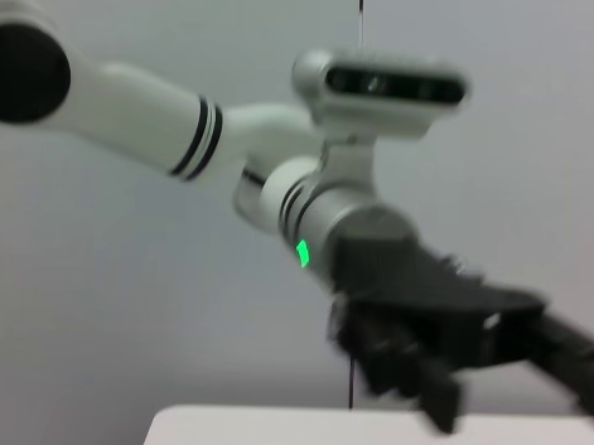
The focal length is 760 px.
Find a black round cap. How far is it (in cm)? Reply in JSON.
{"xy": [13, 72], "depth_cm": 41.5}
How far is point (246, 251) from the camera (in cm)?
77.9
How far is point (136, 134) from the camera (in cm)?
46.0
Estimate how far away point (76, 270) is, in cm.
78.7
